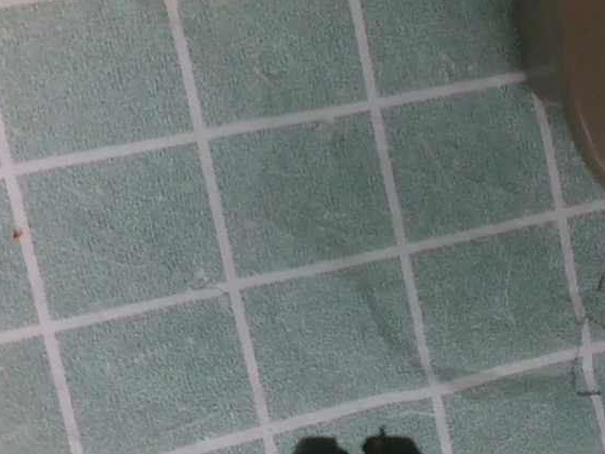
The distance from the surface at (23, 24) to the rectangular olive-brown plastic bin at (570, 26) is 13 centimetres.
The camera's distance to the surface at (327, 190) is greater than its distance to the rectangular olive-brown plastic bin at (570, 26) by 8 centimetres.
Looking through the camera, the surface at (497, 451) is about 27 centimetres away.
In this image, the depth of the surface at (450, 284) is roughly 26 centimetres.
